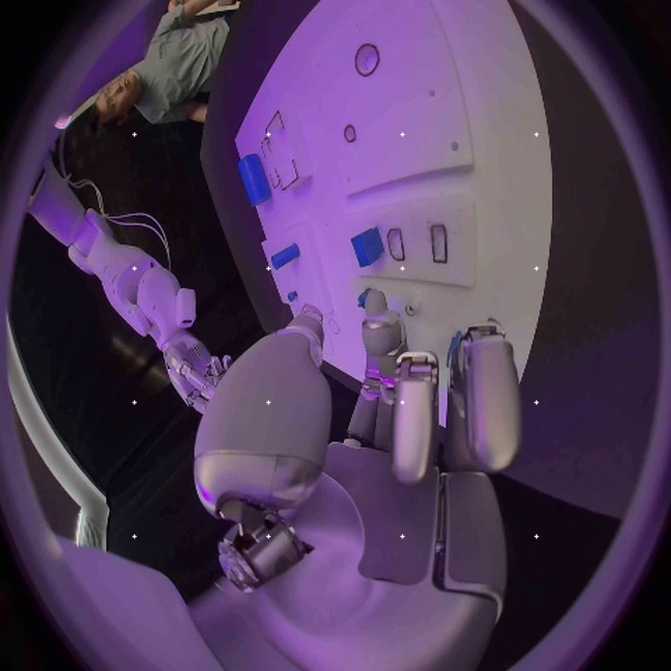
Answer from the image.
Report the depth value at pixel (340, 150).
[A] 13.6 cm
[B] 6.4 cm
A

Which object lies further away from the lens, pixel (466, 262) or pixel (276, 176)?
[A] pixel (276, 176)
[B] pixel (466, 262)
A

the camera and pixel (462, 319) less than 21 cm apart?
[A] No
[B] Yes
B

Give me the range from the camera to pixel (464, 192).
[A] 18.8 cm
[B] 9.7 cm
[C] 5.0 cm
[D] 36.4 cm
B

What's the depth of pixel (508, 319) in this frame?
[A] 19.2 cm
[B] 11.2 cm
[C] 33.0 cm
B

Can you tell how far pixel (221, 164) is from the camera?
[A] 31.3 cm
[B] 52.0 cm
A

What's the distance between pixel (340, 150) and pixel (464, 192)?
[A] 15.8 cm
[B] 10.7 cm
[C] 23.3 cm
B

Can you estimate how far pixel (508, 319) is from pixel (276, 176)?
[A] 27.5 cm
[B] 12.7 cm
A

